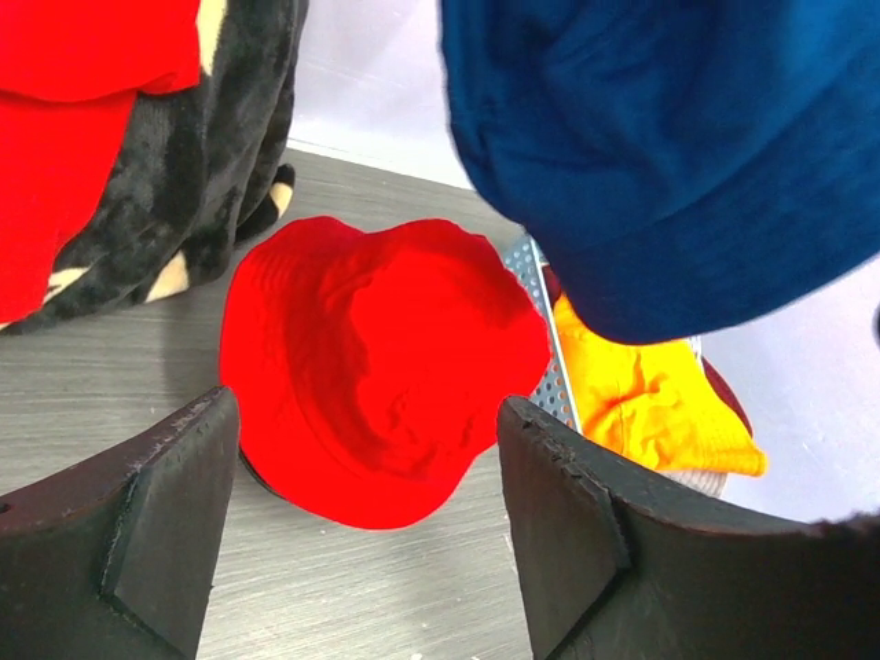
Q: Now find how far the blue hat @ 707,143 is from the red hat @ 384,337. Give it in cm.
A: 18.2
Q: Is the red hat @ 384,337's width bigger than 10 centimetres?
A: yes
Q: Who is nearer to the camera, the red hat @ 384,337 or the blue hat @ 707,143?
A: blue hat
